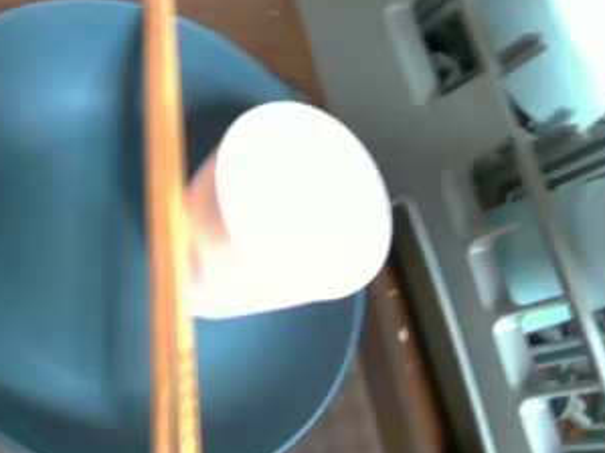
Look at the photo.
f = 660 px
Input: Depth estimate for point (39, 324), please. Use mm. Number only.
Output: 254
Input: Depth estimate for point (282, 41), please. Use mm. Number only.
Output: 400
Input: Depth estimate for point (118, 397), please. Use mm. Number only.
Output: 263
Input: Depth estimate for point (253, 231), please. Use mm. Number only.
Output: 228
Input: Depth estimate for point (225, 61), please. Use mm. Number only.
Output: 307
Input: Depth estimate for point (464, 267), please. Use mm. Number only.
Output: 342
